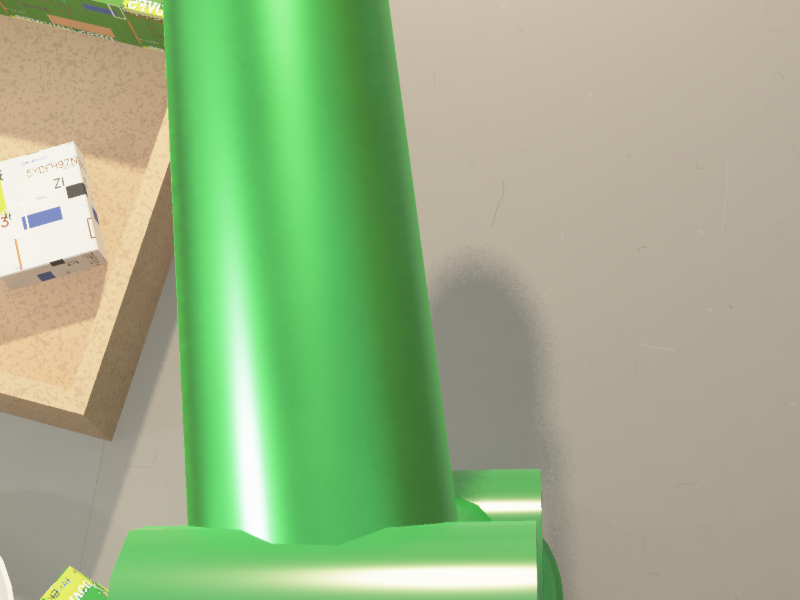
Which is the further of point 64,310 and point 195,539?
point 64,310

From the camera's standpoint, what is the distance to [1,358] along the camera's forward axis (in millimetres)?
1219

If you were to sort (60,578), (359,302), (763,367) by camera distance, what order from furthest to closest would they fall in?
(763,367)
(60,578)
(359,302)

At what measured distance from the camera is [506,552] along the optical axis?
465 mm

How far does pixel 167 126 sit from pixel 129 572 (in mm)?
742

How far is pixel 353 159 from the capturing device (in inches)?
21.44

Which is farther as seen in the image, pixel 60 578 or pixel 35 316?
pixel 35 316

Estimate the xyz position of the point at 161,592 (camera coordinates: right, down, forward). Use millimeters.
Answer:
(-60, 74, 460)

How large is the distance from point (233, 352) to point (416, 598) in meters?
0.097

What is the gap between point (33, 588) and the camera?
1173 millimetres

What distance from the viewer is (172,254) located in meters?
1.231

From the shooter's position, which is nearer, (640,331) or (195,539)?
(195,539)

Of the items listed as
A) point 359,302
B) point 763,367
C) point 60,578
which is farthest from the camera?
point 763,367

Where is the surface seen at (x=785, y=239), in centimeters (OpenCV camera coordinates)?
(25.5, -4.0, 120.2)

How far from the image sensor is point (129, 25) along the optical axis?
1241mm

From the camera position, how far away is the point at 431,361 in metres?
0.534

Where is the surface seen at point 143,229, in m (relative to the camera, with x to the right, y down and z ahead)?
(-0.164, -0.045, 1.161)

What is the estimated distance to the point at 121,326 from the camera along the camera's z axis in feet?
3.803

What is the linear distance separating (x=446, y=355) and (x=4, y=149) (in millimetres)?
343

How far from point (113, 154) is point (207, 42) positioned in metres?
0.698

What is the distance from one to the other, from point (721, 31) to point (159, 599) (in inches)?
34.60

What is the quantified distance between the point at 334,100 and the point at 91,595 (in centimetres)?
51.6

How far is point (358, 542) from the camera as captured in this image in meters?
0.474
